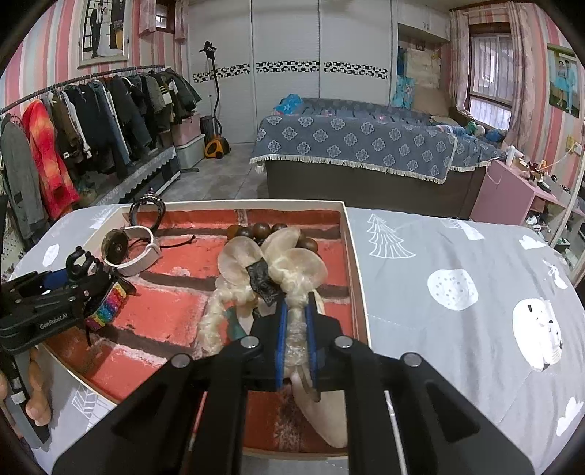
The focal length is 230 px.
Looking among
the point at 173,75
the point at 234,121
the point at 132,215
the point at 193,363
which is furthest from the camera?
the point at 234,121

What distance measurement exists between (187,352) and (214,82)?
3.56 m

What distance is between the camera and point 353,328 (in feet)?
0.53

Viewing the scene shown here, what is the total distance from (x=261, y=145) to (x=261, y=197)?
67.3 centimetres

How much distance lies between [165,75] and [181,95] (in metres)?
0.31

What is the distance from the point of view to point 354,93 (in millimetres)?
2607

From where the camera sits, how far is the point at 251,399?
0.12m

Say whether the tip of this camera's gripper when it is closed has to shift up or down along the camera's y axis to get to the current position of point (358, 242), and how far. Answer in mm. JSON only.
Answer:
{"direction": "up", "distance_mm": 33}

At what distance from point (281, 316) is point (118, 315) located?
0.19 meters

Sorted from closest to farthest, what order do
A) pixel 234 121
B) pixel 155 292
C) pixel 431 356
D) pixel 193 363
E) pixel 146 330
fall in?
pixel 193 363 < pixel 431 356 < pixel 146 330 < pixel 155 292 < pixel 234 121

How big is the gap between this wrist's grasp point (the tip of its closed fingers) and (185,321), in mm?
108

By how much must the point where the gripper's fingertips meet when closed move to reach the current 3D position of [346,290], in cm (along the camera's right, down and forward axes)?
(4.6, 0.8, 6.3)

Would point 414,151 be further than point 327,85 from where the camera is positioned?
No

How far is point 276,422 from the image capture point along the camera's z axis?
4.30 inches

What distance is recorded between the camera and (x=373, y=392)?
49mm

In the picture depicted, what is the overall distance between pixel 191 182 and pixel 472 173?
263.0cm

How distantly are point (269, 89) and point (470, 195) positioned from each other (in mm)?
2815

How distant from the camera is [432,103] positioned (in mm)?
2432

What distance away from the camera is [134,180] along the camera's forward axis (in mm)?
1546

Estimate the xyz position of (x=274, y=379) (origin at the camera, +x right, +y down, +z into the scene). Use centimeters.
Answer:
(-0.6, 4.4, 6.1)

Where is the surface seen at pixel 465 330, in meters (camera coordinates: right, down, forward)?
(0.152, 0.080, 0.142)

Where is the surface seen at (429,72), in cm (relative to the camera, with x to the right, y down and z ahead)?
(203.7, -250.4, 219.9)

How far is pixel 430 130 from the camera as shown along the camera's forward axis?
1.14 metres

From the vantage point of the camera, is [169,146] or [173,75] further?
[169,146]

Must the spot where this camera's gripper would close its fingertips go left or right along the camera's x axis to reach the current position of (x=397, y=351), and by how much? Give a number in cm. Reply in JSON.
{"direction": "right", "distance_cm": 7.9}

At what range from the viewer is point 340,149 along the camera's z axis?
125.6cm

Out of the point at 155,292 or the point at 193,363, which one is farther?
the point at 155,292
